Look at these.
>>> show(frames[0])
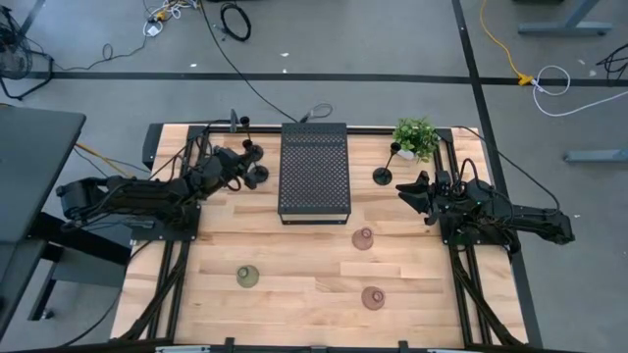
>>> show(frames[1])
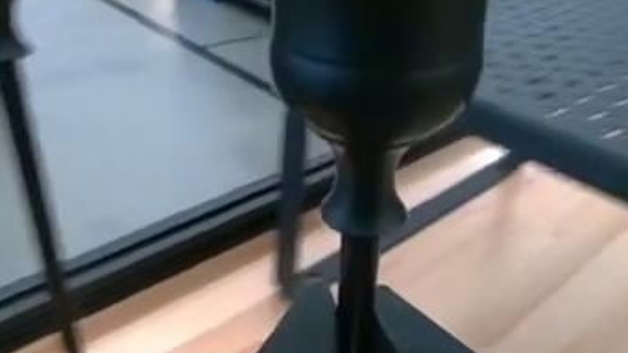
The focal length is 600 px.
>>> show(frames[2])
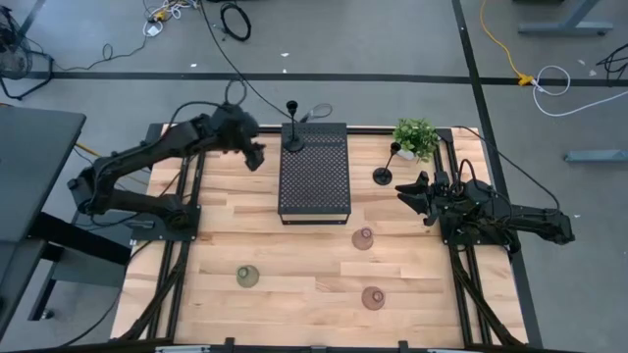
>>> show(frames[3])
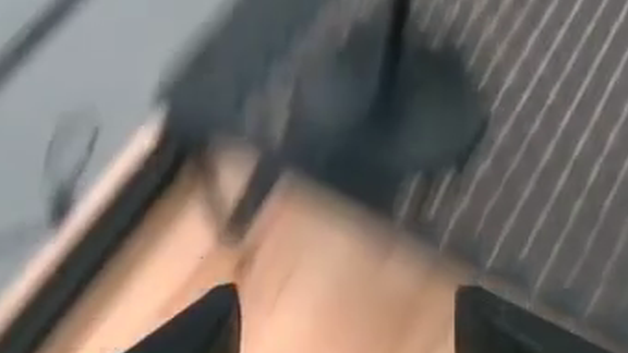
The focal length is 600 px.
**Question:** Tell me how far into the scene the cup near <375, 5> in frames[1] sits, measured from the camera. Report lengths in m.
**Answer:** 0.072 meters.

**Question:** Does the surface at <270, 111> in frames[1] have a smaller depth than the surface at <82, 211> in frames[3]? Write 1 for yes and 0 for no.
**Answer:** 0

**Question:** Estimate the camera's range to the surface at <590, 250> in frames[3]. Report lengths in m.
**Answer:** 0.187 meters.

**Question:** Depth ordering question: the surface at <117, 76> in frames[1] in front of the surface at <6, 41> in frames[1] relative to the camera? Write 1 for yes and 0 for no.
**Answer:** 0

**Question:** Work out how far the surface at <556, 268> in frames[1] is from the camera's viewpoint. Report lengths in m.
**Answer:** 0.320 meters.

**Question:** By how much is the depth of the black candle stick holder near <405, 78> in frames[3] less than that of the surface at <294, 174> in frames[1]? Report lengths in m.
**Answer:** 0.052 meters.

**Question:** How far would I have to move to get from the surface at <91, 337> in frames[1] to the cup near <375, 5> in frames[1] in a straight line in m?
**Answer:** 0.238 meters.

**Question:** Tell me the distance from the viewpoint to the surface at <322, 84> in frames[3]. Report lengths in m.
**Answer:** 0.215 meters.

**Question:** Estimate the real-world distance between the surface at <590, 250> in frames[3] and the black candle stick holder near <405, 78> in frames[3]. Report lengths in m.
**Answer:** 0.080 meters.

